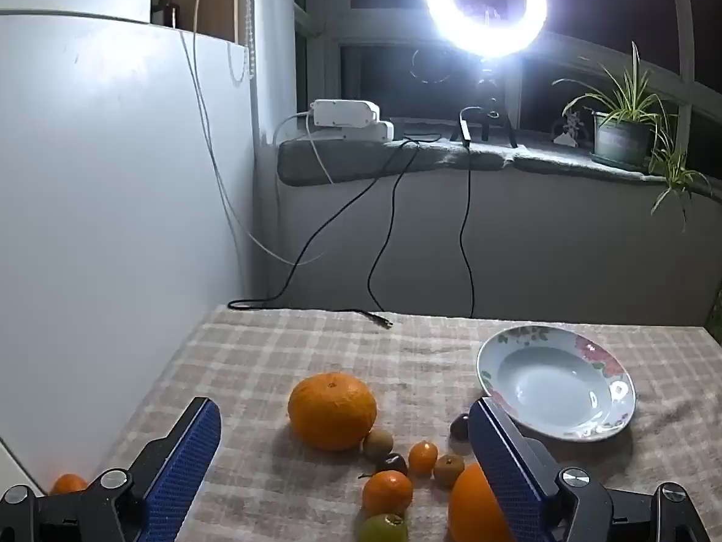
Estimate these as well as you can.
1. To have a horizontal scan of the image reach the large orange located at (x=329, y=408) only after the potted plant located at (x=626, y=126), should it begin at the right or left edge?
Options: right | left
right
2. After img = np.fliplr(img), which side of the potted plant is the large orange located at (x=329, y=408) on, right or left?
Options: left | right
right
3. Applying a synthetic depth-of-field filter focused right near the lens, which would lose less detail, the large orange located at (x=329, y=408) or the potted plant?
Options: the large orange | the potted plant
the large orange
